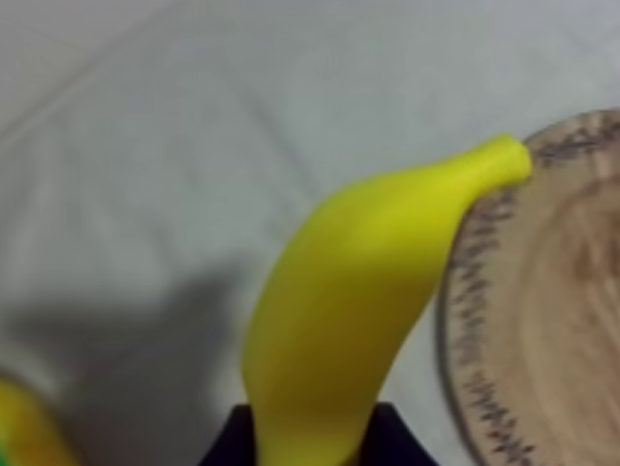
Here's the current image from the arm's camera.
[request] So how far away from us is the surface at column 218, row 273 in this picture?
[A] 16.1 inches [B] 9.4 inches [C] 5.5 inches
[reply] [A]
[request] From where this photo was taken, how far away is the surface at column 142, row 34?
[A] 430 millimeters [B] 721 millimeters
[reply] [A]
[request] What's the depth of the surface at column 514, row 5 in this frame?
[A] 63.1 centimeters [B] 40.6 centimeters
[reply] [B]
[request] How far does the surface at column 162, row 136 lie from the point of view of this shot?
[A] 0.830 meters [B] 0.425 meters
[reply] [B]
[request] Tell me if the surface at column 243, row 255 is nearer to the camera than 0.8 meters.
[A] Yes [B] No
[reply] [A]
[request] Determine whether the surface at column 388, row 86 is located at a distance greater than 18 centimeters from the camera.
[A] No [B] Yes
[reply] [B]
